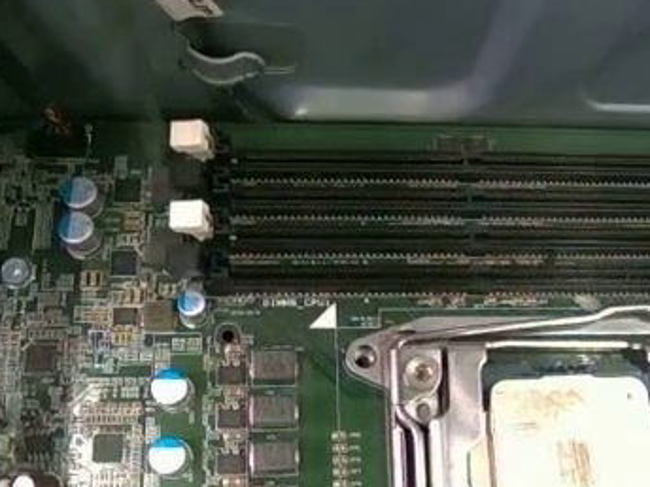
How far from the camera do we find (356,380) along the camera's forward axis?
0.18 m

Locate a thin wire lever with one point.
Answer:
(545, 323)

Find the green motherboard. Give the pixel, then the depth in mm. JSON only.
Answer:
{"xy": [36, 408], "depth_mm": 170}

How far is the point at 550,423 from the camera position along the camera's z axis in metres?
0.17

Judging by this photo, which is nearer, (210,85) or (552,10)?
(552,10)

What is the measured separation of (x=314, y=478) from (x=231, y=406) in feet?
0.08

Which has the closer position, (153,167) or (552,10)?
(552,10)

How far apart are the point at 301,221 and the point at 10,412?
0.265 ft

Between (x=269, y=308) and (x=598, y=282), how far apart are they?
3.25 inches

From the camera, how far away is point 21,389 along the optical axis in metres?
0.17

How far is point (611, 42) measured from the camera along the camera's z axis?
6.75 inches

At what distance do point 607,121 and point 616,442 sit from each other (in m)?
0.09

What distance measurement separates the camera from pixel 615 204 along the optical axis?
0.19m

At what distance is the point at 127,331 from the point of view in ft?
0.58

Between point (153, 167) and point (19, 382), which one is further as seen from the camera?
point (153, 167)

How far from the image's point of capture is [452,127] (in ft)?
0.65

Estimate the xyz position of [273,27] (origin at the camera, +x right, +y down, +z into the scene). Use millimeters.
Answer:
(-11, -48, 171)

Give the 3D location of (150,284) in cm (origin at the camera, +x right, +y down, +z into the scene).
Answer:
(-4.2, 1.0, 18.1)

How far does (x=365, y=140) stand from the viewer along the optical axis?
0.20 m

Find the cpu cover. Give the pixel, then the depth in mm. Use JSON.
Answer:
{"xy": [416, 465], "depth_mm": 165}
